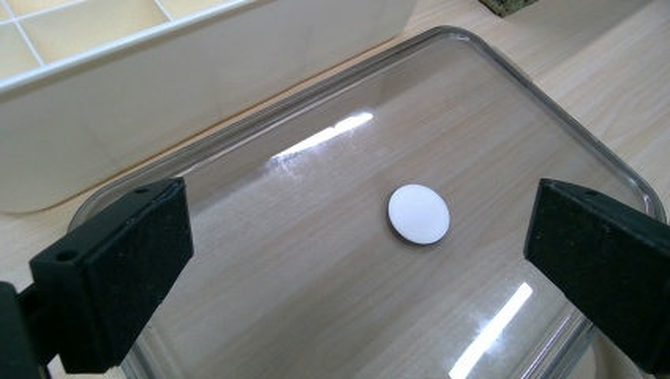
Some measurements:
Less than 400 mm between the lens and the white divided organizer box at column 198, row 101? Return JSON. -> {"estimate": true}
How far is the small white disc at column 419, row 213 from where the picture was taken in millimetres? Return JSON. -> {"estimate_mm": 190}
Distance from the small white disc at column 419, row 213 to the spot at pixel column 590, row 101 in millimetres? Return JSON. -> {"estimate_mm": 186}
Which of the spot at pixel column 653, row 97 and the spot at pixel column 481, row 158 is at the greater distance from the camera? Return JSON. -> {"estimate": "spot at pixel column 653, row 97"}
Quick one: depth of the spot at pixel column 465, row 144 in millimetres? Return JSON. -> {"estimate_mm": 223}
